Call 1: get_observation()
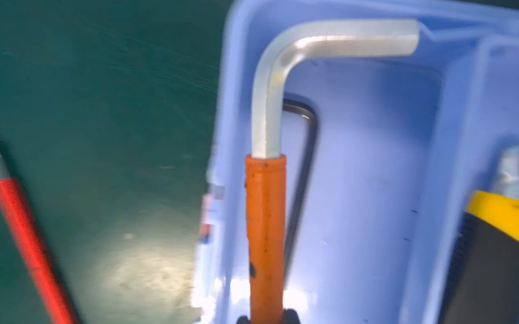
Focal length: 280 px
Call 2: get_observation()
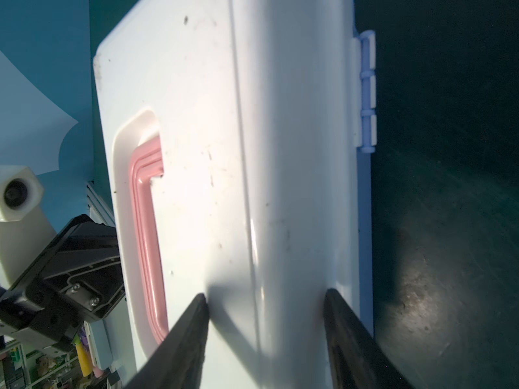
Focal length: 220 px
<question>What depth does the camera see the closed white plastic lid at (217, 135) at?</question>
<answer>It's about 71mm away.</answer>
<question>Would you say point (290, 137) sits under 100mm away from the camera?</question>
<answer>yes</answer>
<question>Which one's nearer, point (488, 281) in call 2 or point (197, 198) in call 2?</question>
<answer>I'd say point (197, 198) in call 2.</answer>
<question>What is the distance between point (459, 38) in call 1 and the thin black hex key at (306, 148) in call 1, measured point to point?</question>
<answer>roughly 101mm</answer>
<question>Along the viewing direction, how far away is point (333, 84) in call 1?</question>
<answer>The depth is 198mm.</answer>
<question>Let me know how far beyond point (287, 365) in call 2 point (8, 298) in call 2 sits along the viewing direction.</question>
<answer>73mm, approximately.</answer>
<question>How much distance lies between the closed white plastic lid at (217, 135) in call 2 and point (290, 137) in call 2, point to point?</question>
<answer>That's roughly 24mm.</answer>
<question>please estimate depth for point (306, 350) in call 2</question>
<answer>Roughly 82mm from the viewpoint.</answer>
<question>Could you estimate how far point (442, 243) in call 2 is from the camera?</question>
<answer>Close to 139mm.</answer>
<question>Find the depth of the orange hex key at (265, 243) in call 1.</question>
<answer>Roughly 76mm from the viewpoint.</answer>
